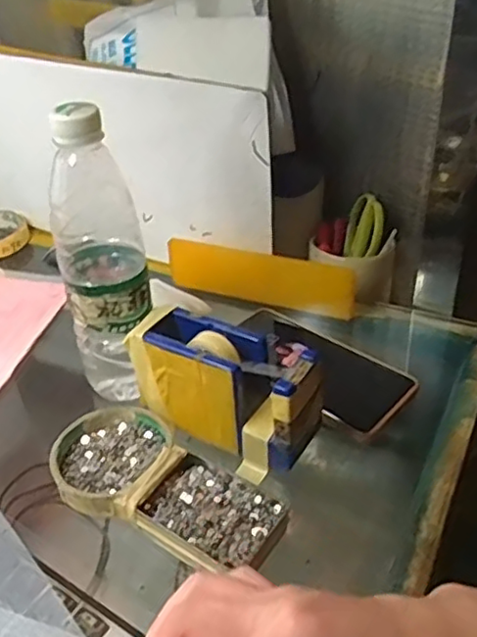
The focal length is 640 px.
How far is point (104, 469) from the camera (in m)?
0.45
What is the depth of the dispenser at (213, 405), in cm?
45.4
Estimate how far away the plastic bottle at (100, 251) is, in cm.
46.8
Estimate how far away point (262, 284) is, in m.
0.60
